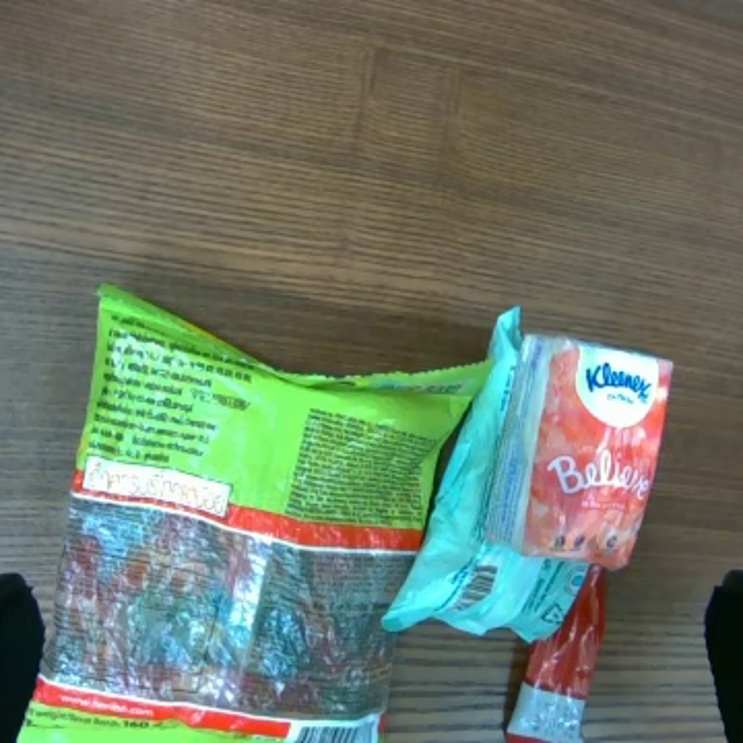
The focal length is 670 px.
The green snack bag near x=254, y=473 lies to the gripper's left.
In the left-right direction, the teal packet is displaced from the claw by 4 cm to the right.
Depth-wise, along the approach, the teal packet lies in front of the fingers by 12 cm.
